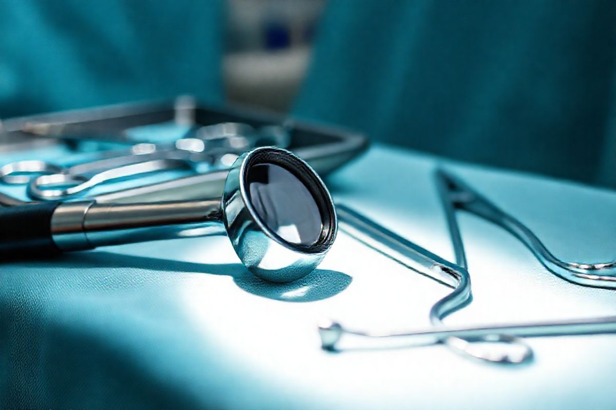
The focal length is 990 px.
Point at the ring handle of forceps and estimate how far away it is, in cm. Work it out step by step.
Location: (90, 182)
Edges: (27, 191), (188, 161)
Size in the image = √((188 − 27)² + (191 − 161)²) = 164 px
Actual size ≈ 6.2 cm
Depth = focal length × actual size ÷ size in the image = 990 × 6.2 ÷ 164 = 37.4 cm
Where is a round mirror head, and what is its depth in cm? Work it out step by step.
Location: (277, 214)
Edges: (256, 148), (299, 278)
Size in the image = √((299 − 256)² + (278 − 148)²) = 137 px
Actual size ≈ 4.2 cm
Depth = focal length × actual size ÷ size in the image = 990 × 4.2 ÷ 137 = 30.4 cm
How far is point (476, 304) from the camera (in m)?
0.30
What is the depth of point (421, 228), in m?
0.37
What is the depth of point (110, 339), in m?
0.29
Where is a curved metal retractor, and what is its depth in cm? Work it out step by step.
Location: (434, 272)
Edges: (338, 213), (520, 363)
Size in the image = √((520 − 338)² + (363 − 213)²) = 236 px
Actual size ≈ 7.5 cm
Depth = focal length × actual size ÷ size in the image = 990 × 7.5 ÷ 236 = 31.5 cm
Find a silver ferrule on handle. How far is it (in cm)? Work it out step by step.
Location: (132, 222)
Edges: (51, 227), (221, 215)
Size in the image = √((221 − 51)² + (227 − 215)²) = 170 px
Actual size ≈ 5.5 cm
Depth = focal length × actual size ÷ size in the image = 990 × 5.5 ÷ 170 = 32.0 cm
